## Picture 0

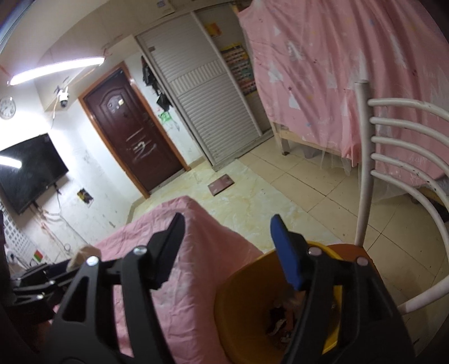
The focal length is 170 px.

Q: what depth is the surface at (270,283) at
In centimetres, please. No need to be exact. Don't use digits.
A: Thirty-three centimetres.
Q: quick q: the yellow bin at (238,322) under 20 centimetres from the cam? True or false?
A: False.
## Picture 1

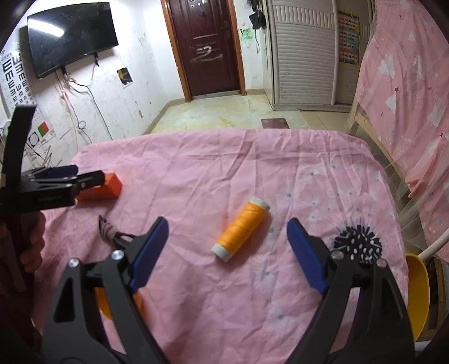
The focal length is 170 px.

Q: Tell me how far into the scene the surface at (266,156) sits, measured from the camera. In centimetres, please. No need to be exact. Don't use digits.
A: Nineteen centimetres.
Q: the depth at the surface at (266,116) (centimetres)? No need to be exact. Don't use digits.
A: One hundred seventy-nine centimetres.
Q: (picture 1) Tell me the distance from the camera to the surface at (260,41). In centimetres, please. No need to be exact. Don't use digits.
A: One hundred fifty-five centimetres.
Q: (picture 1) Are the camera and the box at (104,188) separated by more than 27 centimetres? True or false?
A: False.
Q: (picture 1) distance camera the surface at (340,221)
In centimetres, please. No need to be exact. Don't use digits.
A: Thirteen centimetres.
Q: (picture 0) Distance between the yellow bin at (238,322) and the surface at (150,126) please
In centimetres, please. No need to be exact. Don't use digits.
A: Two hundred sixty-nine centimetres.
